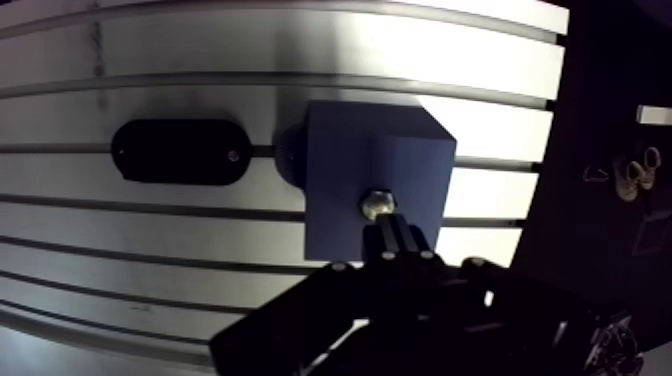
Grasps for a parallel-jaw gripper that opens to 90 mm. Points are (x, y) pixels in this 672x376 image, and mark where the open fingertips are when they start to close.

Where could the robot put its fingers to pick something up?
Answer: [[177, 104], [183, 192]]

